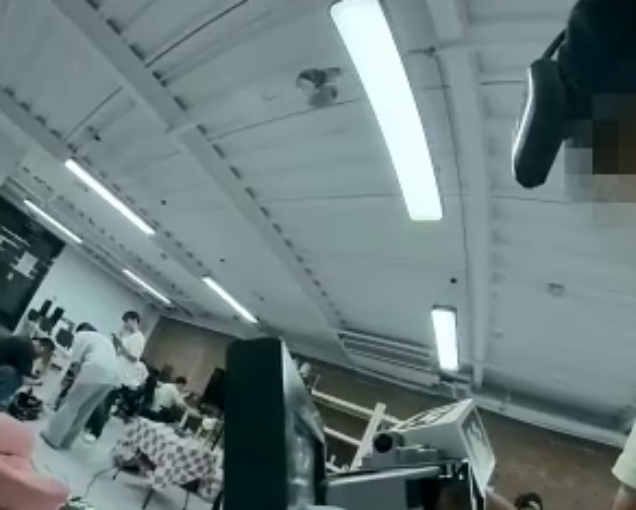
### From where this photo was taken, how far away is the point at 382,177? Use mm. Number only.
2271

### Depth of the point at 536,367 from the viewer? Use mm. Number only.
3130

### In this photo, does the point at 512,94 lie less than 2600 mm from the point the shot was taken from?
Yes.

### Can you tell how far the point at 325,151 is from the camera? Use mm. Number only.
2299

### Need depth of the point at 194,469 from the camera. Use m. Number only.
2.173

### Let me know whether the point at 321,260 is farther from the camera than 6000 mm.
No.

